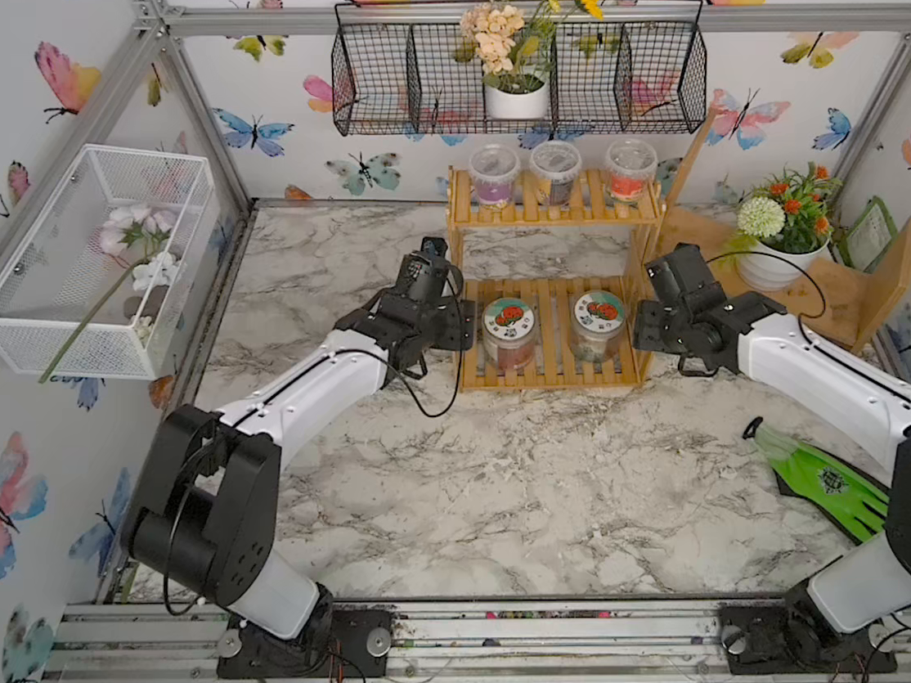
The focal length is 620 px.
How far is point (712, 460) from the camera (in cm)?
90.6
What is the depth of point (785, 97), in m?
1.079
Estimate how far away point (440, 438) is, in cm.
92.4
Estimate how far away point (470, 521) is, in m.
0.851
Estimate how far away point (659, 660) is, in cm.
74.5
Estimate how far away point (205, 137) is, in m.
1.101
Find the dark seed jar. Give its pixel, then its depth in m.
(558, 161), 0.816 m
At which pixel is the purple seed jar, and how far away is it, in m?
(493, 168), 0.805 m
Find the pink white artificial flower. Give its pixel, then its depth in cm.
(130, 233), 75.6 cm
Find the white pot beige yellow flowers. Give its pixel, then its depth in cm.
(512, 43), 83.8 cm
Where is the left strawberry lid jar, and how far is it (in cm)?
(507, 324), 92.5 cm
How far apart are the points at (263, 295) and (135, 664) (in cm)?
55.0
